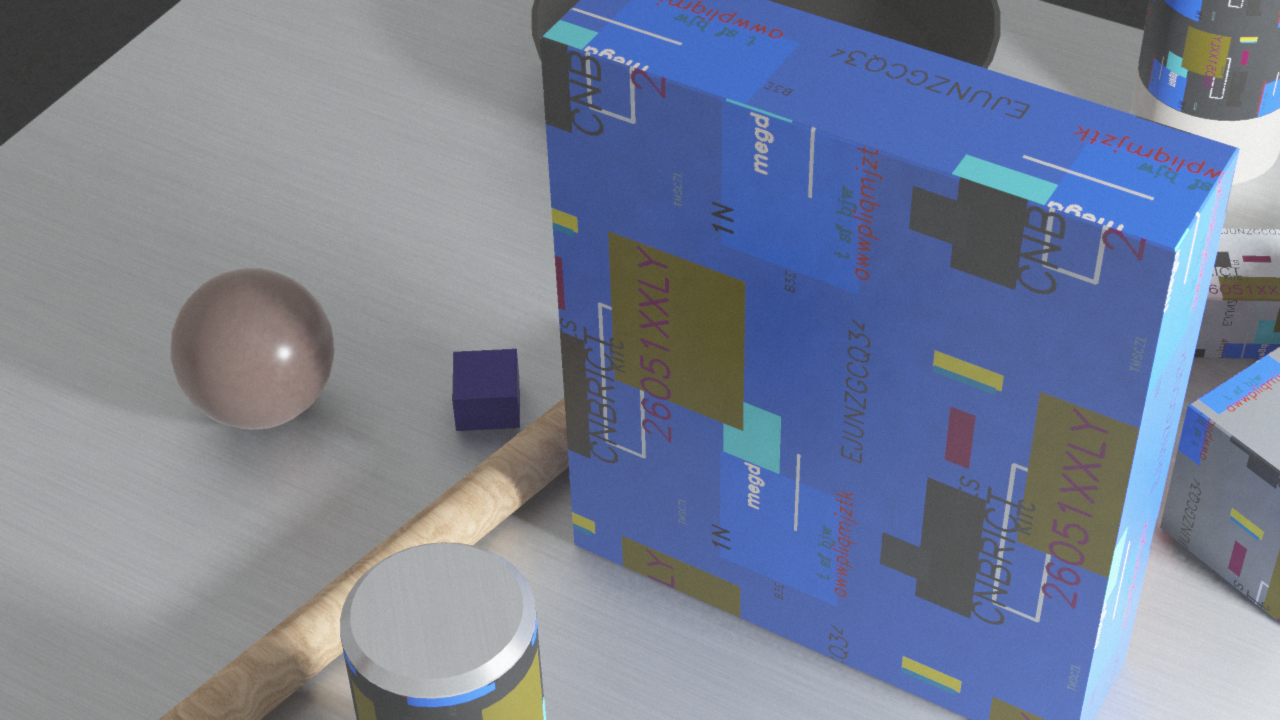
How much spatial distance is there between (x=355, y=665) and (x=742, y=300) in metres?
0.181

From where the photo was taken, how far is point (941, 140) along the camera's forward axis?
0.657 metres

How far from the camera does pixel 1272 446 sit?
813mm

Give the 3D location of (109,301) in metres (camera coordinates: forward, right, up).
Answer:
(0.999, -0.252, 0.028)

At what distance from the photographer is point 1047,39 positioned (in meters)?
1.131

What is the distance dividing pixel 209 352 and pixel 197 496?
0.215ft

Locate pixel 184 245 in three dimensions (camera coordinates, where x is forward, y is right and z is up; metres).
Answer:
(1.026, -0.222, 0.056)

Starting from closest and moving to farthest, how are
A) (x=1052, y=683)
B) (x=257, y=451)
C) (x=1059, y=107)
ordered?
(x=1059, y=107) → (x=1052, y=683) → (x=257, y=451)

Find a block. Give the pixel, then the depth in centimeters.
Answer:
(486, 389), 92.0 centimeters

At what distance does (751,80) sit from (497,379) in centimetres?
28.0

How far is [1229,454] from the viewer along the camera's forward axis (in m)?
0.823

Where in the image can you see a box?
[872, 340]

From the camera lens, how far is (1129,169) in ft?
2.116

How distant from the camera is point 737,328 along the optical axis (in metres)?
0.742

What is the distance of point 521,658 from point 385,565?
0.060m

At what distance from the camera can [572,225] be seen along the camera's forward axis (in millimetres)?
753

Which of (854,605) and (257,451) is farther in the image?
(257,451)

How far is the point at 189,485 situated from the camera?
0.913 meters
